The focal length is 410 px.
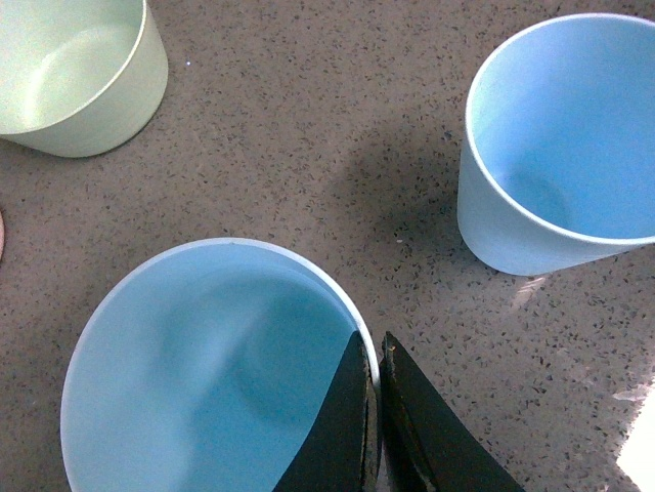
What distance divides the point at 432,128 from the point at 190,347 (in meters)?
0.16

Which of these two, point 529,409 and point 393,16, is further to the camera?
point 393,16

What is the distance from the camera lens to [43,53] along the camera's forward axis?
268mm

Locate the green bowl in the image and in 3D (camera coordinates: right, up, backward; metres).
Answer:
(77,73), at (-0.166, 0.119, -0.269)

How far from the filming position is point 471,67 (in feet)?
0.74

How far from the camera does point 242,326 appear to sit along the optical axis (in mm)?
164

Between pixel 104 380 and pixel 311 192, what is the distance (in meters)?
0.14

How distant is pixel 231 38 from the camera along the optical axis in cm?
25.9

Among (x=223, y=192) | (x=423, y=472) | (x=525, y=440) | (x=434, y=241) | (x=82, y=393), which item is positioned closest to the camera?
(x=423, y=472)

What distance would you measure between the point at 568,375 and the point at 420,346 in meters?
0.06

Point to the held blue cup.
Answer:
[205,378]

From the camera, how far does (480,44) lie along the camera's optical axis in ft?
0.75

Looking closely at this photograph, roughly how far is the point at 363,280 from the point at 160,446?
0.373 feet

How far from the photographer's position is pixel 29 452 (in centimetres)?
20.3

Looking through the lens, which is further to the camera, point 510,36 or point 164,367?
point 510,36

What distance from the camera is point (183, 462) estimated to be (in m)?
0.13

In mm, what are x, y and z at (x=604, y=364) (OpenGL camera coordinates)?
(120, -49, -176)

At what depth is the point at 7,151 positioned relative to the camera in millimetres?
261

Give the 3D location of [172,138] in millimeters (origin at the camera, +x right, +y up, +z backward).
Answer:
(-93, 68, -243)
